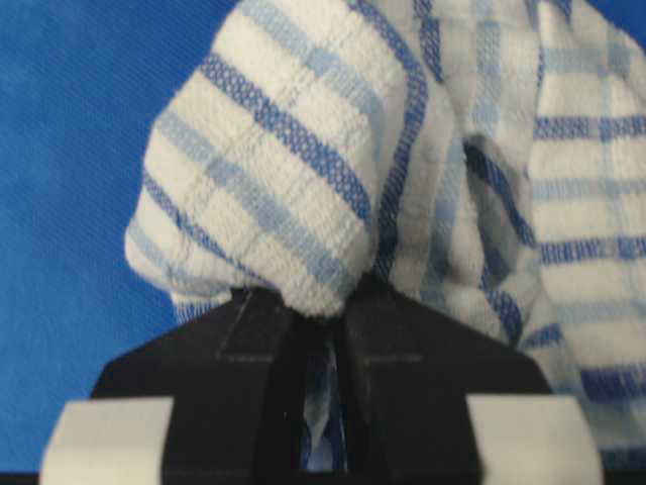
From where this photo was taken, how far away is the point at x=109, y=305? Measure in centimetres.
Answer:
17.3 cm
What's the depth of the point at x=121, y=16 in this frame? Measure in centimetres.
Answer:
17.6 cm
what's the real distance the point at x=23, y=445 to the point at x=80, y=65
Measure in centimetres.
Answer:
10.2 cm
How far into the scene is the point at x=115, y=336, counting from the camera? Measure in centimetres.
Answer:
17.2 cm
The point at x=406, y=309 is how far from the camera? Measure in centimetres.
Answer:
10.9 cm
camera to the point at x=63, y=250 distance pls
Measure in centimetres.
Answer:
17.4 cm
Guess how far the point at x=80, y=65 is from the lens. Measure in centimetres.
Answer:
17.5 cm
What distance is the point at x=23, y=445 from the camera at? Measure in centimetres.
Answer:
17.3 cm
